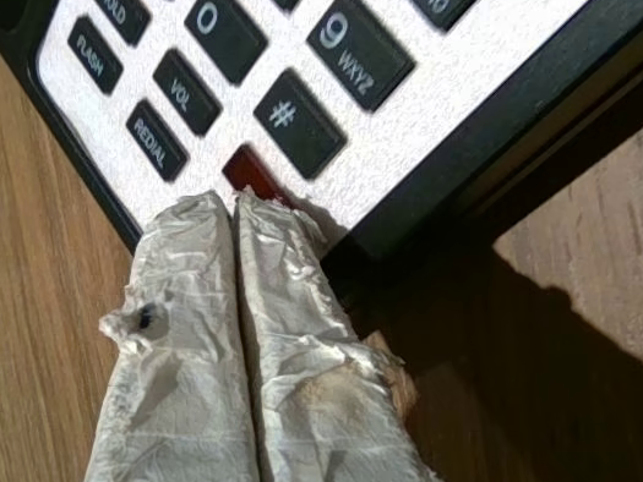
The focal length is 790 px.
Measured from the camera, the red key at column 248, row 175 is 0.13 m away.
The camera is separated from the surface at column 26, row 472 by 0.24 m.
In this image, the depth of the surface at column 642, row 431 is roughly 0.14 m.
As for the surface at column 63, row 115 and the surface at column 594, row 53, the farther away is the surface at column 63, row 115.
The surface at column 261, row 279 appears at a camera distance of 0.10 m.
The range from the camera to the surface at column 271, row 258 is 0.11 m.
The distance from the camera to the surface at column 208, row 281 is 0.10 m.
